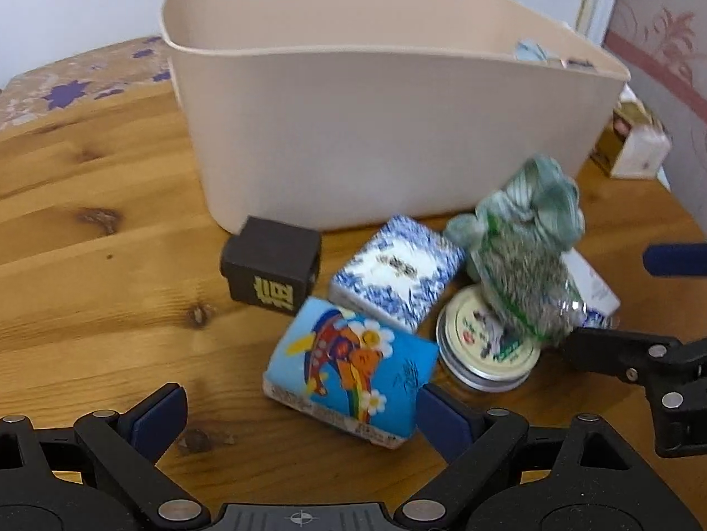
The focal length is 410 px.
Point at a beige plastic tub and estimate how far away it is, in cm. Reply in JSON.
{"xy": [336, 98], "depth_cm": 15.6}
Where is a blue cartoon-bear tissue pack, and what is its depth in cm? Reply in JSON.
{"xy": [351, 371], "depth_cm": 16.6}
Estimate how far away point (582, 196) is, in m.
0.28
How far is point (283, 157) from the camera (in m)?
0.18
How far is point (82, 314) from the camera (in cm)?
20.5
